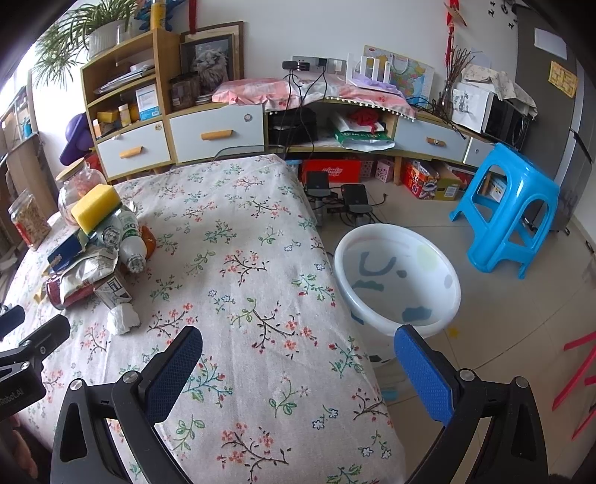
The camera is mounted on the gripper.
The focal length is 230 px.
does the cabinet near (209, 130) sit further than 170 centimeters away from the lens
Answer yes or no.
No

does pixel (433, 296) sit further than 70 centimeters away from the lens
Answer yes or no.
No

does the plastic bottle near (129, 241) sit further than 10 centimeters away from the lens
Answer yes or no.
Yes

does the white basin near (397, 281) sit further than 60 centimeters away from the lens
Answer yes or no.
No

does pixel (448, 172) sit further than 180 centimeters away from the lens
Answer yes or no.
No

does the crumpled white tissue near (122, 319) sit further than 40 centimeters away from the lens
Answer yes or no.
No

